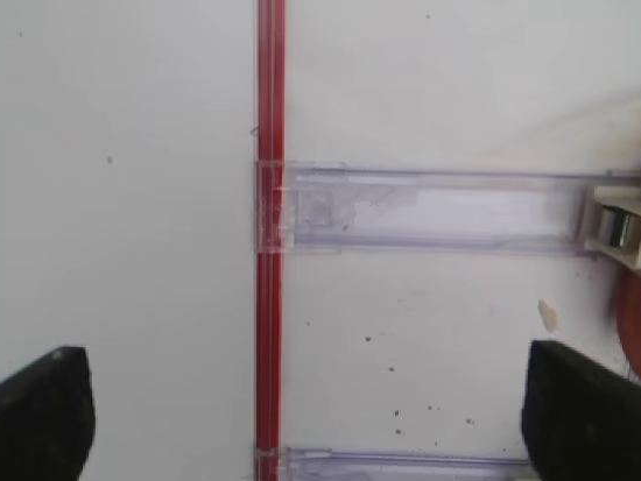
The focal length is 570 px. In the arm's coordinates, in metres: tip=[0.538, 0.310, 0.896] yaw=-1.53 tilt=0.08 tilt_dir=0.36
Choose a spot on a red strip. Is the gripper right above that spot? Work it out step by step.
Red strip: at (270, 268)
Where the gripper would land: (311, 230)
Gap right in the image ≈ -0.018 m
Gap up in the image ≈ -0.017 m
Image right, in the arm's axes = (cos(yaw), sin(yaw)) = (cos(-1.53), sin(-1.53)) = (0.041, -0.999)
Image up, in the arm's axes = (-sin(yaw), cos(yaw)) = (0.999, 0.041)
Move = gap right * image right + gap up * image up = -0.018 * (0.041, -0.999) + (-0.017) * (0.999, 0.041) = (-0.018, 0.017) m
Target = tip + move = (0.538, 0.310) + (-0.018, 0.017) = (0.520, 0.327) m
Distance to move = sqrt((-0.018)^2 + 0.017^2) = 0.025 m
Lined up (within 0.02 m)? 0.025 >= 0.02, so no
